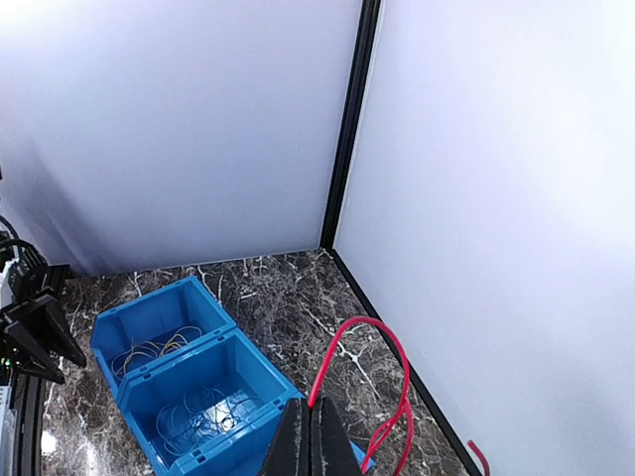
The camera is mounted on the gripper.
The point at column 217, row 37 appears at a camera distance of 57.0 centimeters.
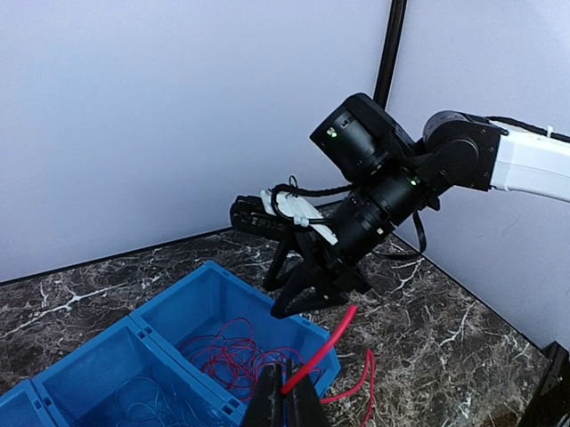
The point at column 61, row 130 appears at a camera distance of 41.7 centimeters.
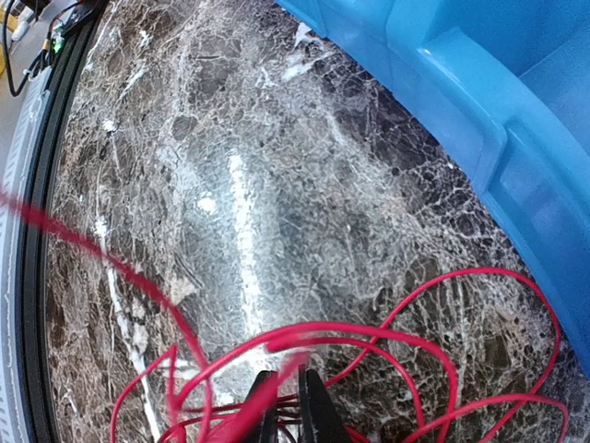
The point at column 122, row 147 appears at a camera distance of 17.2 centimeters.
